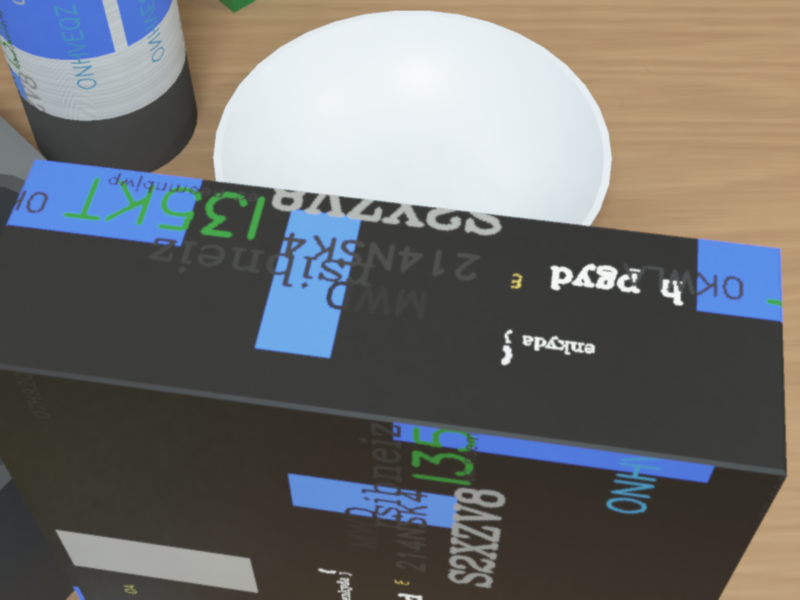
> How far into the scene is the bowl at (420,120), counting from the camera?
That's 22.4 inches.
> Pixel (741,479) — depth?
The camera is 9.5 inches from pixel (741,479).
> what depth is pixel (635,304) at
Roughly 10.2 inches from the viewpoint.
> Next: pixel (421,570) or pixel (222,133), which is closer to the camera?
Pixel (421,570) is in front.
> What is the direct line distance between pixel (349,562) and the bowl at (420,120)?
Best guess: 11.9 inches.
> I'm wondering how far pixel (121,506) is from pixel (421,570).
Looks like 3.0 inches.
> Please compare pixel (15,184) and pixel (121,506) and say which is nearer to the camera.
Looks like pixel (121,506).
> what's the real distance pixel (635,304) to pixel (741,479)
It comes to 1.7 inches.
